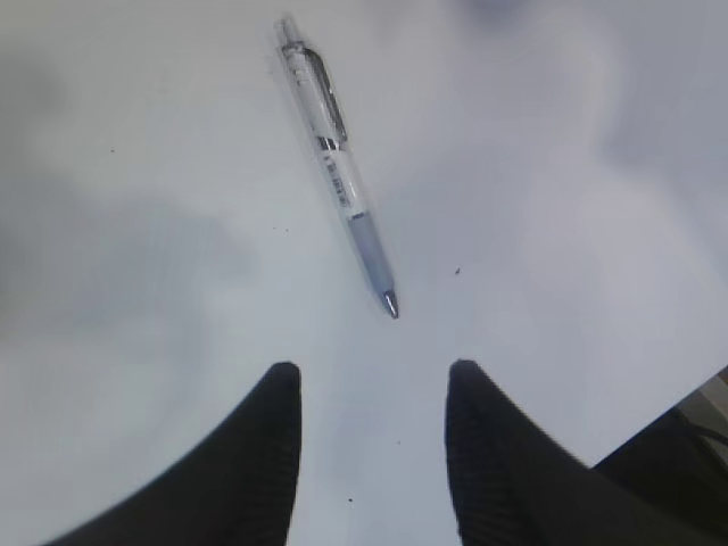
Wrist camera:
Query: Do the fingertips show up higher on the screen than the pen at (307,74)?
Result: no
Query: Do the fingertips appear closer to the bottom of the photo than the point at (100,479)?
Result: no
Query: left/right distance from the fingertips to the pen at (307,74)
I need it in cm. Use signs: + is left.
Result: 2.9
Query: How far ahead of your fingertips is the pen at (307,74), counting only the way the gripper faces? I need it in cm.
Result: 16.7
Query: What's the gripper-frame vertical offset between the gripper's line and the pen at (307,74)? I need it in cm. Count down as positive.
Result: -5.7
